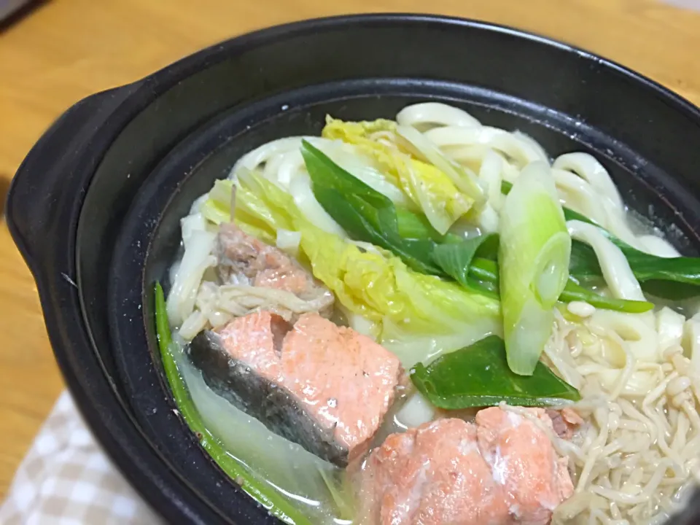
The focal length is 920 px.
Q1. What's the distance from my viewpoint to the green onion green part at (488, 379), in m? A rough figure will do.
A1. 0.28 meters.

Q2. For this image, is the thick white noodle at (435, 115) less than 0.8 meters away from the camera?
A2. Yes.

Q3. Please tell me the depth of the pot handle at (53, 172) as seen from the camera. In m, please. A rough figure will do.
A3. 0.28 meters.

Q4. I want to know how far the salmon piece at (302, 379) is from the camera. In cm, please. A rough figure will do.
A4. 27 centimeters.

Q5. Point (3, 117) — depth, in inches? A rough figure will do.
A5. 16 inches.

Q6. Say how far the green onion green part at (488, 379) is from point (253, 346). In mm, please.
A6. 72 millimeters.

